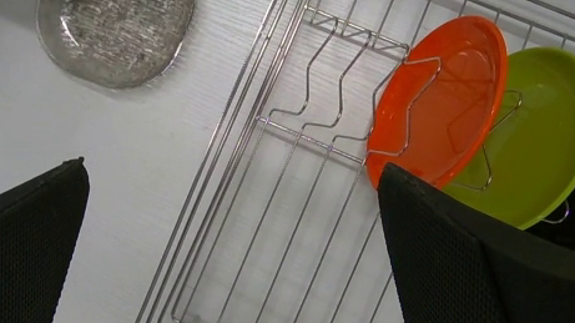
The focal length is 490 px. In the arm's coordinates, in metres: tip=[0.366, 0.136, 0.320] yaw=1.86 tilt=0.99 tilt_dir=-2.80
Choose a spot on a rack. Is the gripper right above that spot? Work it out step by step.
Rack: at (277, 186)
Going straight down, the gripper lands at: (274, 169)
Gap right in the image ≈ 0.003 m
Gap up in the image ≈ -0.015 m
Image right, in the arm's axes = (cos(yaw), sin(yaw)) = (cos(1.86), sin(1.86)) = (-0.285, 0.958)
Image up, in the arm's axes = (-sin(yaw), cos(yaw)) = (-0.958, -0.285)
Move = gap right × image right + gap up × image up = 0.003 × (-0.285, 0.958) + (-0.015) × (-0.958, -0.285) = (0.014, 0.007) m
New position = tip + move = (0.366, 0.136) + (0.014, 0.007) = (0.380, 0.143) m
Length of the move = √(0.014² + 0.007²) = 0.016 m
Lined up (within 0.02 m)? 0.016 < 0.02, so yes
